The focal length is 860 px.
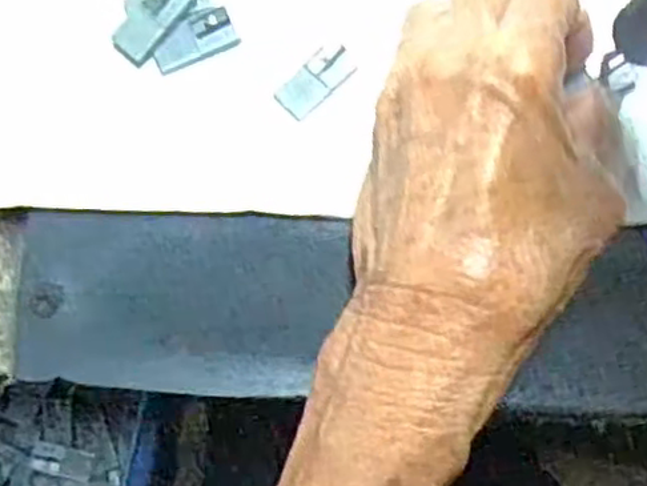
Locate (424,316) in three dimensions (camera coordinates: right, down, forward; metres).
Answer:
(0.024, 0.017, 0.202)

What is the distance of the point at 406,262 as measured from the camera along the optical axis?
20.7 centimetres

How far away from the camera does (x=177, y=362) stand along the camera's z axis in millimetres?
245

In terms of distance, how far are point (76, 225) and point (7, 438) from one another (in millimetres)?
196

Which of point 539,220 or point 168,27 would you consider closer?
point 539,220

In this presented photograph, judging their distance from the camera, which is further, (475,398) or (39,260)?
(39,260)

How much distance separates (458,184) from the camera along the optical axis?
0.659 feet

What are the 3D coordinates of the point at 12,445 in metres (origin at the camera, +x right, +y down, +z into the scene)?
(-0.144, 0.093, 0.405)

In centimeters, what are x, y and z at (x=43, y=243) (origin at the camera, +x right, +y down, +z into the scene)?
(-8.1, 0.0, 25.2)

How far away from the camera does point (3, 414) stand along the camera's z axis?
0.407 meters

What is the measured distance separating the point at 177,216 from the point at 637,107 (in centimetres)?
14.8

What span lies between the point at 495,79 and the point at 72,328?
5.41 inches

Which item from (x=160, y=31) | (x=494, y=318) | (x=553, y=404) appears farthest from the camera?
(x=160, y=31)

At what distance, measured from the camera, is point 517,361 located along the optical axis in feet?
0.665

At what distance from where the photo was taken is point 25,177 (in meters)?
0.266

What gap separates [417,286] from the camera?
0.203 m

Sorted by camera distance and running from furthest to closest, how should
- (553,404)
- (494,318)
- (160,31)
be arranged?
(160,31)
(553,404)
(494,318)

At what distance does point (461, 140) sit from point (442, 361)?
0.171ft

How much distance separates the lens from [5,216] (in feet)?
0.834

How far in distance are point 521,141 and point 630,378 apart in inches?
3.40

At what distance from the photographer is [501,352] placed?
201 millimetres
